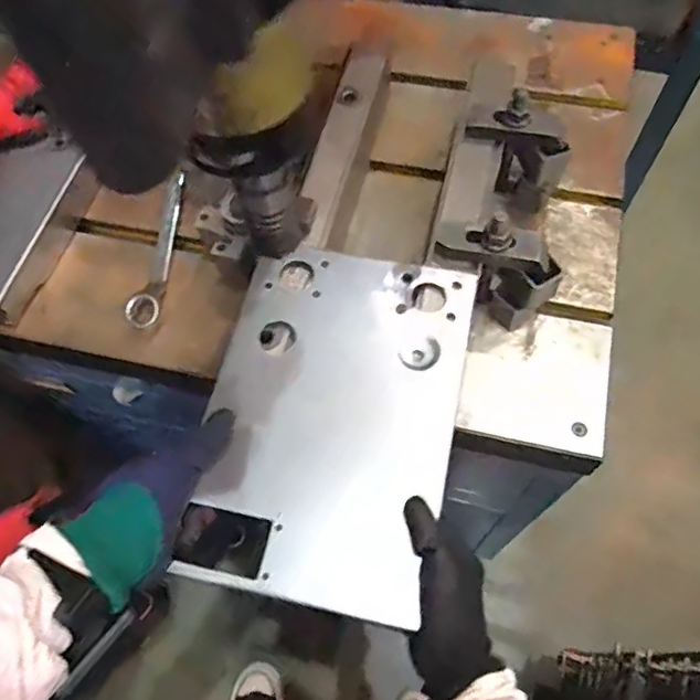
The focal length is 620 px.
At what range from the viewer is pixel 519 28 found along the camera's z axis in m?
0.798

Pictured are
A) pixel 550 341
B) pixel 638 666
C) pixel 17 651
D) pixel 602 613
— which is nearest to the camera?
pixel 17 651

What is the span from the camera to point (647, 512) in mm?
1216

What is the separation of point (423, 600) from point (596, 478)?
96.0cm

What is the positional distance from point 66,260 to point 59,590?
41.6 centimetres

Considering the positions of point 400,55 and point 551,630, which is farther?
point 551,630

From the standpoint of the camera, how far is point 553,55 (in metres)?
0.782

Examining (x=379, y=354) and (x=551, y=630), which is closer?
(x=379, y=354)

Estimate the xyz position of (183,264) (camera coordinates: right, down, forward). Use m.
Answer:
(-0.182, -0.094, 0.679)

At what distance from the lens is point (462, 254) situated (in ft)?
1.851

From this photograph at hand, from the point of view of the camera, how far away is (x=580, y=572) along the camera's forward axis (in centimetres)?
124.7

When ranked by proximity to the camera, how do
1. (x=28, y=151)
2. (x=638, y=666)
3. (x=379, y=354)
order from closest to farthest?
(x=379, y=354)
(x=28, y=151)
(x=638, y=666)

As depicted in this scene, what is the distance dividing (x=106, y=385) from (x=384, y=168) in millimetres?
448

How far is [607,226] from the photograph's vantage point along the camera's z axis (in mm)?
682

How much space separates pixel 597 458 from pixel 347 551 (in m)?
0.262

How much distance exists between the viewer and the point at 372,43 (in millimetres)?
686

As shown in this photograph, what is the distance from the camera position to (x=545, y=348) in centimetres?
62.4

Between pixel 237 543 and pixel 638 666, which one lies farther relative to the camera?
pixel 638 666

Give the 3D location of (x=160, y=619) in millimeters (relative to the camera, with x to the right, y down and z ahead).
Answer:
(-376, 536, 1231)

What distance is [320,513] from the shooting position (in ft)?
1.571

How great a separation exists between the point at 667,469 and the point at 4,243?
47.13 inches

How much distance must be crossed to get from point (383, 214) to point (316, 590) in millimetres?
426

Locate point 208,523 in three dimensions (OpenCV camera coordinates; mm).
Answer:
(-109, 134, 476)
